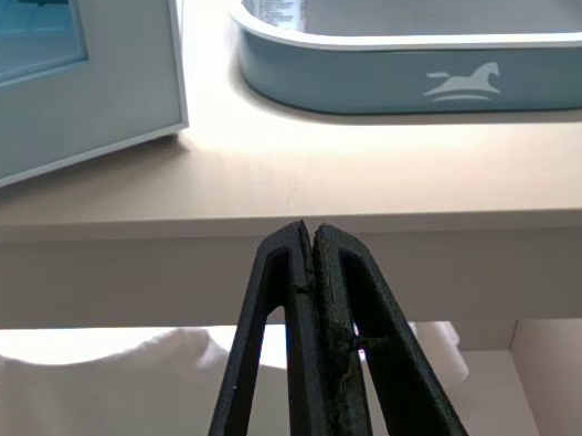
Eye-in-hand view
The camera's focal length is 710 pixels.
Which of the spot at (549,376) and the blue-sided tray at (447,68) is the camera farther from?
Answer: The spot at (549,376)
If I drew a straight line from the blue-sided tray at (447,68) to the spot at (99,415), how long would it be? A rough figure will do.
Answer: 0.47 metres
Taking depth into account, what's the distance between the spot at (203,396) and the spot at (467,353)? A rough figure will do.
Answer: 0.46 metres
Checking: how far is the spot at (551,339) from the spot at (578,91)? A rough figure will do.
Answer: 0.41 metres
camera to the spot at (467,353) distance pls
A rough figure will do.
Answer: 1.03 metres
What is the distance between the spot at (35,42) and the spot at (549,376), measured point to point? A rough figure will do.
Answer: 0.69 metres
